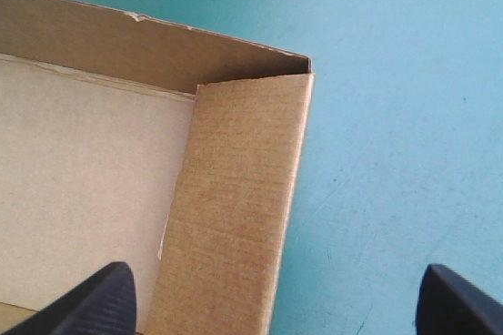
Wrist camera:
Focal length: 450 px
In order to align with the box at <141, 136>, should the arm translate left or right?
left
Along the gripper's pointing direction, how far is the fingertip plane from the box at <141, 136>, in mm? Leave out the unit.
223
